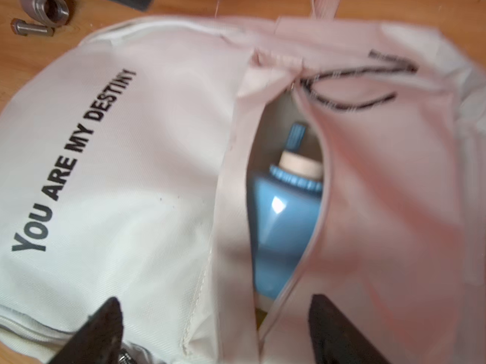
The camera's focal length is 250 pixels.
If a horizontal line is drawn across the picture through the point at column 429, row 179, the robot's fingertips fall below it.
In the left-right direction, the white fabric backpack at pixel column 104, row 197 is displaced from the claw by 73 mm left.
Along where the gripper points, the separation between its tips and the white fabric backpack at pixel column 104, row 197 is 70 mm.
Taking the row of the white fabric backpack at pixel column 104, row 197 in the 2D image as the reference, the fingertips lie below it.
